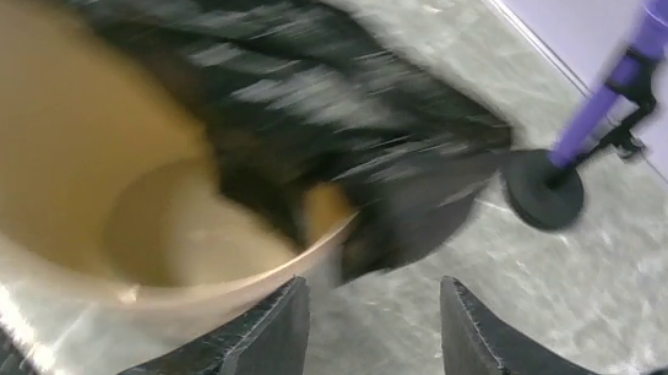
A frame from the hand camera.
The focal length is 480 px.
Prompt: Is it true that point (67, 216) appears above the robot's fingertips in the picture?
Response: Yes.

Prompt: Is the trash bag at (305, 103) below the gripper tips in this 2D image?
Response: No.

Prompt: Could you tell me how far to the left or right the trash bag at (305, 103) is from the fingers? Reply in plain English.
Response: 3.7 cm to the left to line up with the trash bag.

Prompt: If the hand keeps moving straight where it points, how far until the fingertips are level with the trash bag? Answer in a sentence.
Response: That'd be 11.4 cm.

